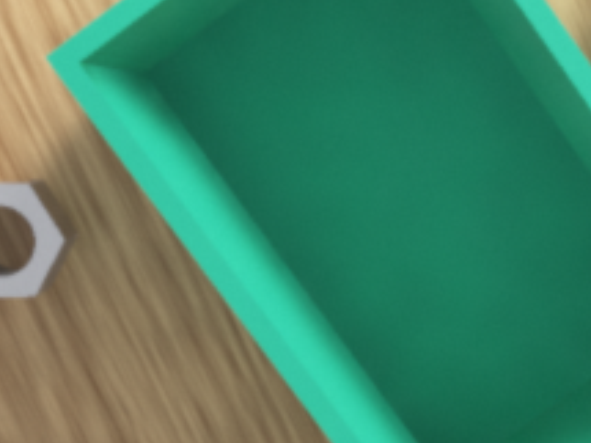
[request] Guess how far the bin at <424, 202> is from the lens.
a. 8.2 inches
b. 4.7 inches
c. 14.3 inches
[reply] c
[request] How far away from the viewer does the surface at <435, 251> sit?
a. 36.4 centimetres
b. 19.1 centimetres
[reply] a
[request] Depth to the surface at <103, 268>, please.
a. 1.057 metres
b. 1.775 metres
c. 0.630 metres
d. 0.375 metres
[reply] d
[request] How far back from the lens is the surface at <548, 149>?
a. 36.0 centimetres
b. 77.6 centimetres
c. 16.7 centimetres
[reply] a
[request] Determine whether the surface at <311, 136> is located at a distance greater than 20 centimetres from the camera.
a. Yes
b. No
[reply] a
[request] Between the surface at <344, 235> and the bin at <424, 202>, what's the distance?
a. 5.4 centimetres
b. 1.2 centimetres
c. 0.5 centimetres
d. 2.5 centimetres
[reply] d
